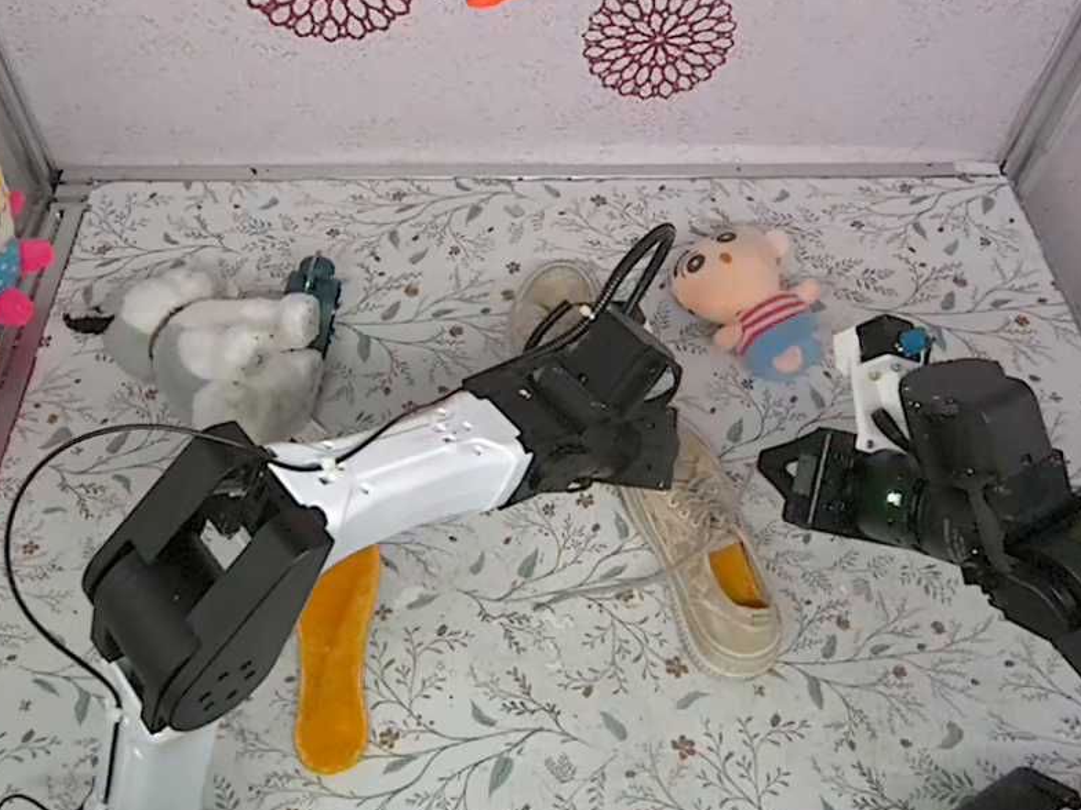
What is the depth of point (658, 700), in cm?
85.3
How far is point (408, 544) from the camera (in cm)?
93.7
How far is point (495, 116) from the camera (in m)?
1.228
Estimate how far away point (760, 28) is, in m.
1.143
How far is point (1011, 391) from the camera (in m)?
0.539
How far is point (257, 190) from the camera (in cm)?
123.1
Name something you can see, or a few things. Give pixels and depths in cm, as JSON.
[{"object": "teal handheld device", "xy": [315, 276], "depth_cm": 102.0}]
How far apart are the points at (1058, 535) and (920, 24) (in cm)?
76.4
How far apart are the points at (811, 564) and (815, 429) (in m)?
0.330
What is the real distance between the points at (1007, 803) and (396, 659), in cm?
46.5
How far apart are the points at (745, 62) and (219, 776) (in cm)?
89.4
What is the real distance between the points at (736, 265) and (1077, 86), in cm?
47.0
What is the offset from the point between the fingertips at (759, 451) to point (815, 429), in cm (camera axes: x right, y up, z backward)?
0.9, 3.2, 10.0
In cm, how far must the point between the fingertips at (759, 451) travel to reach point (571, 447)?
16.7
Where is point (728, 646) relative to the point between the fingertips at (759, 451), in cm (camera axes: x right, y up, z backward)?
-0.4, -17.2, -7.6
